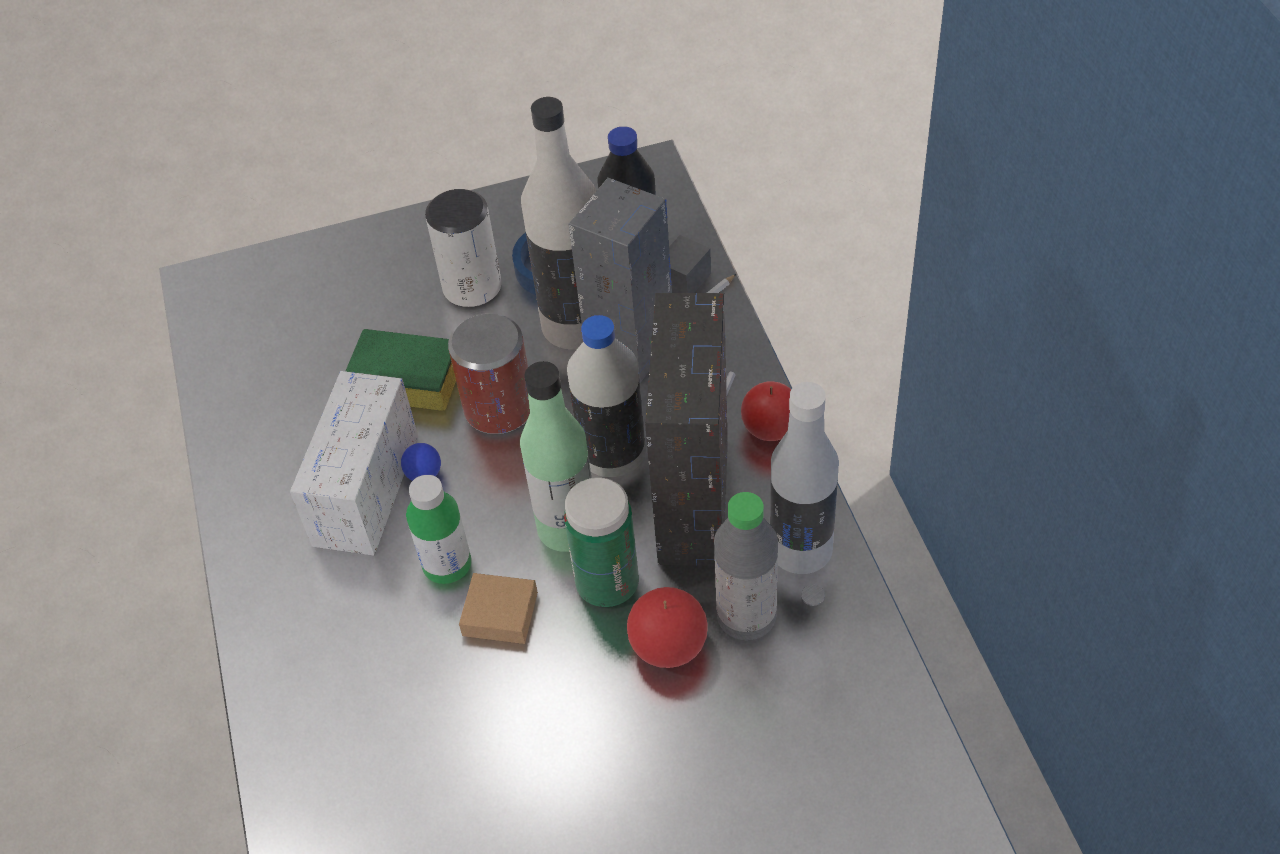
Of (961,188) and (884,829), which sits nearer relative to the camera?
(884,829)

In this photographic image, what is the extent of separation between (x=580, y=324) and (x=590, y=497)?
12.10 inches

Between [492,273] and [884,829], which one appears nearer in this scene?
[884,829]

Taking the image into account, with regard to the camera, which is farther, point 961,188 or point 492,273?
point 961,188

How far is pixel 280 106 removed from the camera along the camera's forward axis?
3.246 m

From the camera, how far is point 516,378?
60.32 inches

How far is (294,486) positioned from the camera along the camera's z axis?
4.733 feet

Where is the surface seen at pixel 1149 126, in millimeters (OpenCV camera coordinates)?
(476, -280, 1441)

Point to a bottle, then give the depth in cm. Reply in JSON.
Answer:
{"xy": [437, 531], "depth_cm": 141.1}

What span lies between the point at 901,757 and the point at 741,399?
0.424m

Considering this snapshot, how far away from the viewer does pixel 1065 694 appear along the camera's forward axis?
80.69 inches

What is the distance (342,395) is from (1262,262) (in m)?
0.851

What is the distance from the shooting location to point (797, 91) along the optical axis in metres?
3.179

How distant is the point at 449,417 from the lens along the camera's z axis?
5.262ft

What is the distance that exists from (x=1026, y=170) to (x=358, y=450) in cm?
81.0

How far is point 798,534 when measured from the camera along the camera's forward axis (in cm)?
140.9

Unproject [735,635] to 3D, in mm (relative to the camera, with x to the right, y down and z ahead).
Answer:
(88, 192, 1418)

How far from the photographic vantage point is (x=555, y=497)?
1421 millimetres
